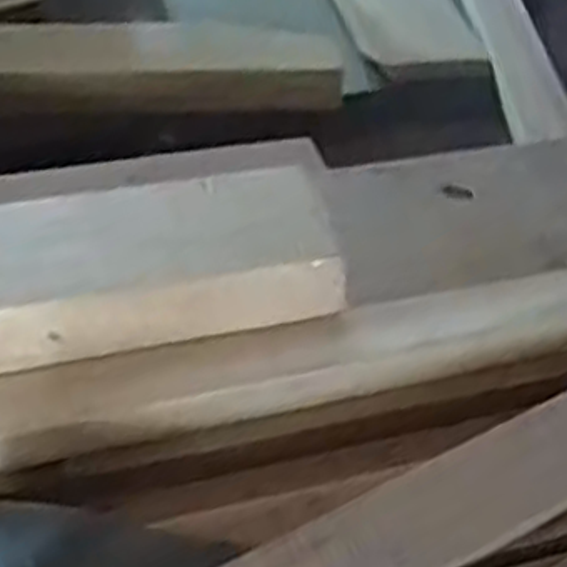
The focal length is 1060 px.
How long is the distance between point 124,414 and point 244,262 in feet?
0.261

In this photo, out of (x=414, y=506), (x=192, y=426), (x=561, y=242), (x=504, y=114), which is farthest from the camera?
(x=504, y=114)

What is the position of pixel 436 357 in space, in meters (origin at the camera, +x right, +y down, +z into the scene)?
(0.067, 0.033, 0.464)

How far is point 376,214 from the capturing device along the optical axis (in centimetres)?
56.6

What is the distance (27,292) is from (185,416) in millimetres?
81

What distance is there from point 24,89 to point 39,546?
1.404 ft

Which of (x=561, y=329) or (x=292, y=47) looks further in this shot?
(x=292, y=47)

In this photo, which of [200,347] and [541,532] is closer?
[541,532]

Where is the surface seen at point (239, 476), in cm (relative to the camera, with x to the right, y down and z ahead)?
(-1.8, 7.9, 43.7)

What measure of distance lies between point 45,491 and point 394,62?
51.9 cm

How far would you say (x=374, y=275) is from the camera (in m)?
0.532

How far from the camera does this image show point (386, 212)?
0.567 meters

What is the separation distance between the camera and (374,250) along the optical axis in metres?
0.544

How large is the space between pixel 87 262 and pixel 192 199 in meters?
0.059

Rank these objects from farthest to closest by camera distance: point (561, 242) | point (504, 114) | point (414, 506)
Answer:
point (504, 114), point (561, 242), point (414, 506)

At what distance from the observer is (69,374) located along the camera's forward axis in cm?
44.0

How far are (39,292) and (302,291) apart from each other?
107 mm

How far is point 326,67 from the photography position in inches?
30.06

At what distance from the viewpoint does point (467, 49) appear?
0.829 metres

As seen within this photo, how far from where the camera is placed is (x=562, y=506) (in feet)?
1.318

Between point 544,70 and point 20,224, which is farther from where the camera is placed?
point 544,70

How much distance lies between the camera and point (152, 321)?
1.457 feet

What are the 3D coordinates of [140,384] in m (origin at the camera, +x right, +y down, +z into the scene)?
(-0.059, 0.042, 0.444)
